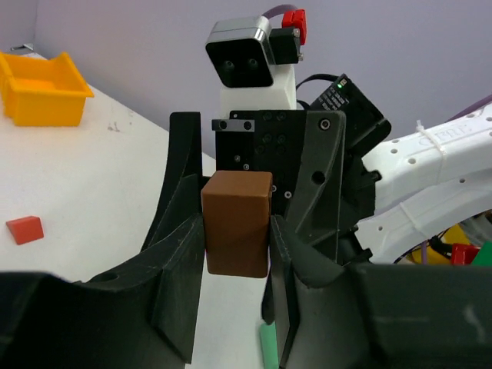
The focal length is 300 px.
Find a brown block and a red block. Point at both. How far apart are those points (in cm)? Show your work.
Brown block: pixel (236, 197), depth: about 13.2 cm
Red block: pixel (26, 230), depth: about 37.6 cm
Difference in the image plane: about 28.3 cm
Depth difference = 37.6 - 13.2 = 24.4 cm
Distance = sqrt(difference in the image plane^2 + depth difference^2) = sqrt(28.3^2 + 24.4^2) = 37.4 cm
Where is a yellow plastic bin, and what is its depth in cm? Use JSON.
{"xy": [44, 92], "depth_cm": 47.2}
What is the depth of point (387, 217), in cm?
43.9
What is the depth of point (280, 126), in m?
0.208
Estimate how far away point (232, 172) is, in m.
0.156
